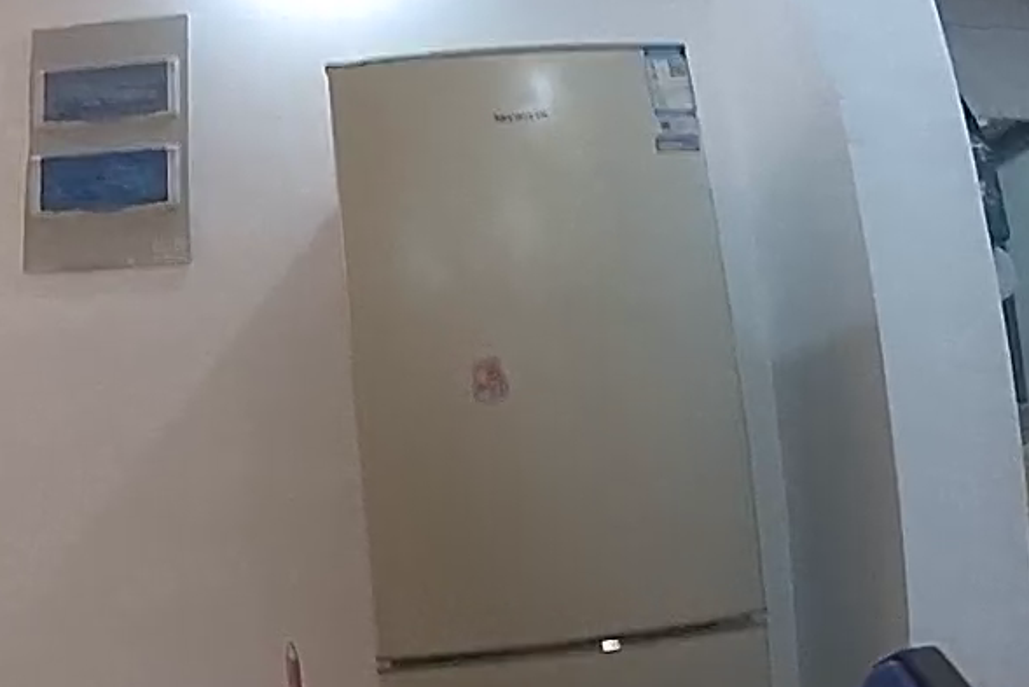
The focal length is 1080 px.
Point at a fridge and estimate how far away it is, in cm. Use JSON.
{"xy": [570, 626], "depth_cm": 133.3}
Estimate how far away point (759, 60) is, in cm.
185.9
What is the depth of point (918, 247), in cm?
151.6
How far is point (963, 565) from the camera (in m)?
1.423
